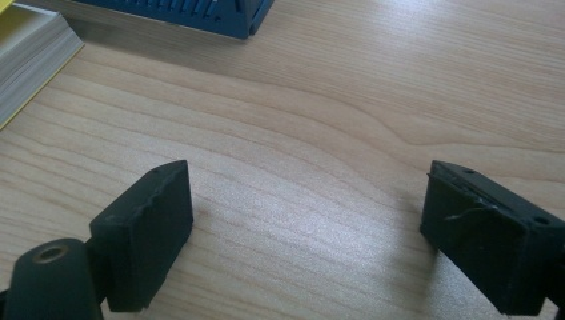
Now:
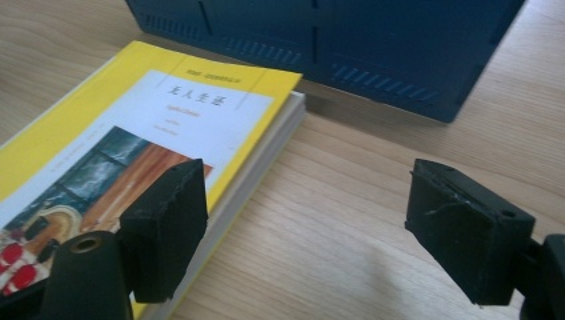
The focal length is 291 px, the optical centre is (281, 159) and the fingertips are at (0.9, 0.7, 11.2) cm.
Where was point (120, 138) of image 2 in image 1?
out of view
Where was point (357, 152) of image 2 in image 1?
[136, 80]
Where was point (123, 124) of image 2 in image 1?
out of view
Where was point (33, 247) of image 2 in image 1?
out of view
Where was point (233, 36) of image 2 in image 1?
out of view
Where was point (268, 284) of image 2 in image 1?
out of view
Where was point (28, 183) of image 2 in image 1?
out of view
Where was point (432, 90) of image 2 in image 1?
out of view
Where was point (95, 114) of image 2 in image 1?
out of view
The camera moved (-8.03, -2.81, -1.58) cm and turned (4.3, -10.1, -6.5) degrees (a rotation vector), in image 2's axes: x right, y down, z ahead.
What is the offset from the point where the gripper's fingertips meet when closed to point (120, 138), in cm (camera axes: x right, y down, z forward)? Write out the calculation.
In image 1: out of view, so can't triangulate
Depth by eye ≈ 16.0 cm
Right of the camera = (x - centre x) * depth / focal length = (120 - 281) * 16.0 / 291 = -8.9 cm
Down from the camera = (y - centre y) * depth / focal length = (138 - 159) * 16.0 / 291 = -1.2 cm
Offset = (right, down, depth) - fingertips = (-8.9, -1.2, 16.0) - (0.9, 0.7, 11.2) = (-9.8, -1.9, 4.8) cm
Between the fingers? no
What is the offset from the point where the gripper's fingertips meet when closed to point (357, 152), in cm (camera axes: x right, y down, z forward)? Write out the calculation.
In image 1: (136, 80)
Lens distortion: small
Without the rotation = (136, 80) rotated by (-4.3, 10.1, 6.5) degrees = (205, 96)
Disparity in x = 205 - 357 = -152 px
Pixels from centre = 205 - 281 = -76 px
Depth = (focal length * move right - pixels from centre * move ahead) / disparity = (291 * (-8.03) - (-76) * (-1.58)) / (-152) = (-2336.73 - 120.08) / (-152) = -2456.81 / (-152) = 16.2 cm
Right of the camera = (x - centre x) * depth / focal length = (357 - 281) * 16.2 / 291 = 4.2 cm
Down from the camera = (y - centre y) * depth / focal length = (152 - 159) * 16.2 / 291 = -0.4 cm
Offset = (right, down, depth) - fingertips = (4.2, -0.4, 16.2) - (0.9, 0.7, 11.2) = (3.3, -1.1, 5.0) cm
Between the fingers? no
